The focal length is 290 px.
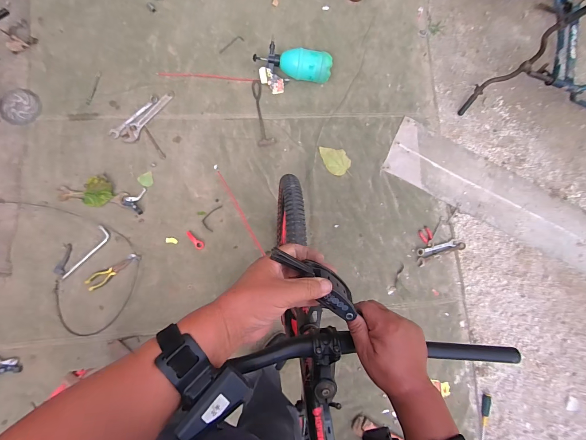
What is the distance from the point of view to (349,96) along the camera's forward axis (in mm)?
1325

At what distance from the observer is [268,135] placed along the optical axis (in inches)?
49.67

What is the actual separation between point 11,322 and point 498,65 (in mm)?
2426

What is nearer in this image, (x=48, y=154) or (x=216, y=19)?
(x=48, y=154)

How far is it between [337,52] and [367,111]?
0.302 m

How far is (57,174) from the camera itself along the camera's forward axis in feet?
3.709

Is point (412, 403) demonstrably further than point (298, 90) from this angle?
No

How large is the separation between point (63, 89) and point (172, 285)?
923 mm

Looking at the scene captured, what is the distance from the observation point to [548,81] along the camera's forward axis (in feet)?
4.237

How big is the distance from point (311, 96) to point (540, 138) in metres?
1.198

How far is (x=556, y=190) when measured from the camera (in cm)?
142.5

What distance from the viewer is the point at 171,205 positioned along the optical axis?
1.185 meters

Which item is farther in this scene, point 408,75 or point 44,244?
point 408,75

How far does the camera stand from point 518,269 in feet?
4.183

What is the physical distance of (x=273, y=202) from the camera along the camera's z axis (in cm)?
124.1

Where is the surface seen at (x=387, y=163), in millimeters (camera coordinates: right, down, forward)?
(455, -271, 1391)

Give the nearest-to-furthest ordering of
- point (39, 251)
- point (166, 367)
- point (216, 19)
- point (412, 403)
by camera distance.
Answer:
point (166, 367) < point (412, 403) < point (39, 251) < point (216, 19)

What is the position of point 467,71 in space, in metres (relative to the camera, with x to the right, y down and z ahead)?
(0.868, -0.736, 1.429)

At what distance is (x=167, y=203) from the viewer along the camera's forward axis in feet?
3.882

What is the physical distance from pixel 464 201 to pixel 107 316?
1.615 meters

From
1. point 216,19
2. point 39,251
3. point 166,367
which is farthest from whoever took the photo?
point 216,19

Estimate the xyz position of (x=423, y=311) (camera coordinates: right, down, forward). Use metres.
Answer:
(0.553, 0.387, 1.216)

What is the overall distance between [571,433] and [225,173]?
1.710 m
